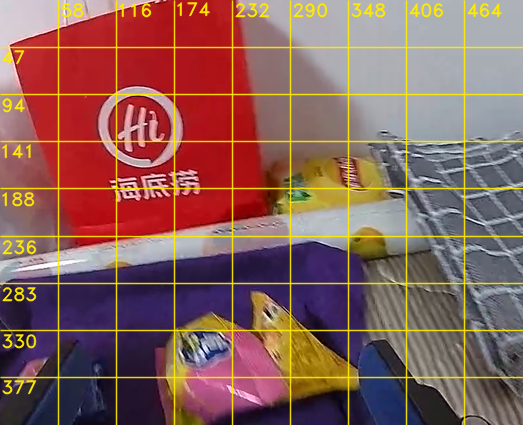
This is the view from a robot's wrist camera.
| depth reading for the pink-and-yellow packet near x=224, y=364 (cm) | 22 |
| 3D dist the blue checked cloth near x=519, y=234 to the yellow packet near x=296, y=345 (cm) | 27 |
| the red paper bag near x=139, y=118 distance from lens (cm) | 37 |
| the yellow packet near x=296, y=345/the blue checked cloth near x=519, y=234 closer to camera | yellow packet |
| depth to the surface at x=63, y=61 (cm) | 33 |
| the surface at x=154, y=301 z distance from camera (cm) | 37 |
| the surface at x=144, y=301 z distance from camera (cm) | 37 |
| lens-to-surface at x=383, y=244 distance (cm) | 39 |
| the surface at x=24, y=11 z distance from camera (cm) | 38 |
